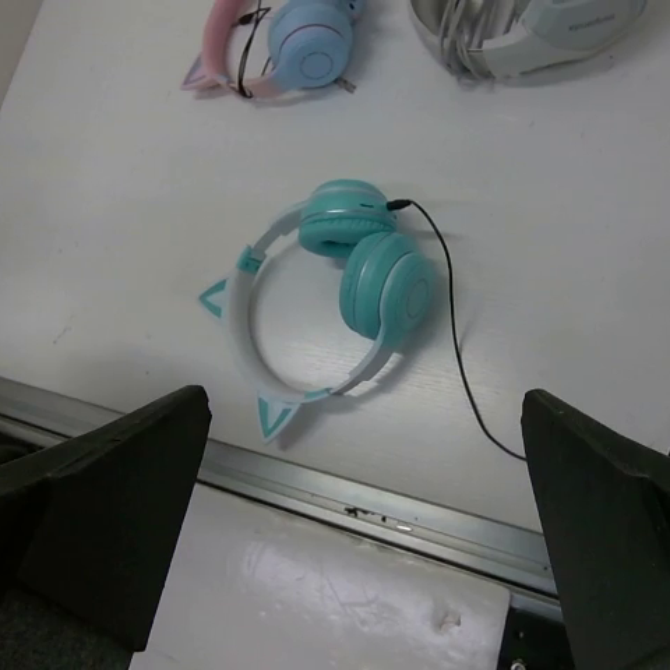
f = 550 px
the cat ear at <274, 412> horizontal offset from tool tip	left 0.091 meters
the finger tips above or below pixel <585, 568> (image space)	above
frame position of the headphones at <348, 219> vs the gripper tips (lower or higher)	higher
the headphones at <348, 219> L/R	left
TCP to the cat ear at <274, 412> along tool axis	0.174 meters
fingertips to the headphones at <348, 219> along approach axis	0.274 meters
